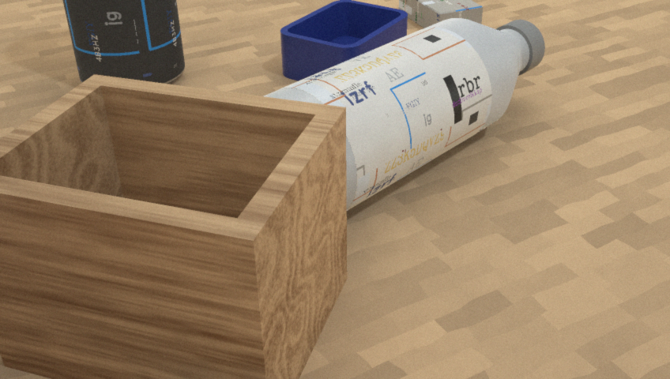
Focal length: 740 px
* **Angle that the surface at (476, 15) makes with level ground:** 90°
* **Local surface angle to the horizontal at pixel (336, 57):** 90°
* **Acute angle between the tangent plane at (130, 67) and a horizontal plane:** 90°
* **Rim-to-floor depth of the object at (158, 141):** 6.9 centimetres
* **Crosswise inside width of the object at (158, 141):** 6.6 centimetres
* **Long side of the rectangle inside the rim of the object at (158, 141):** 8.6 centimetres
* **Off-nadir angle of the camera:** 57°
